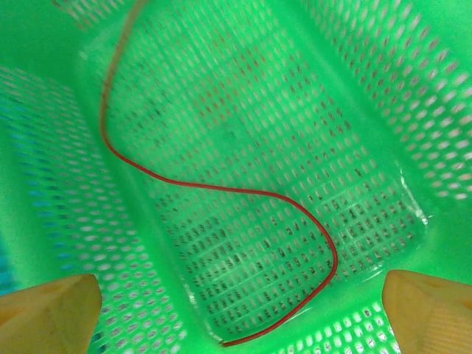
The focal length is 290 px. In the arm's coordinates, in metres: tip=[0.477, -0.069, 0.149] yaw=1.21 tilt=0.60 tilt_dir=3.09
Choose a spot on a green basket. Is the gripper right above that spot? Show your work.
Green basket: at (332, 105)
Where the gripper would land: (276, 244)
Offset right in the image ~ 0.048 m
Offset up in the image ~ 0.106 m
Image right, in the arm's axes = (cos(yaw), sin(yaw)) = (cos(1.21), sin(1.21)) = (0.353, 0.936)
Image up, in the arm's axes = (-sin(yaw), cos(yaw)) = (-0.936, 0.353)
Move = offset right * image right + offset up * image up = 0.048 * (0.353, 0.936) + 0.106 * (-0.936, 0.353) = (-0.082, 0.082) m
New position = tip + move = (0.477, -0.069) + (-0.082, 0.082) = (0.395, 0.013) m
Length of the move = sqrt((-0.082)**2 + 0.082**2) = 0.116 m
Lined up (within 0.02 m)? 0.116 >= 0.02, so no
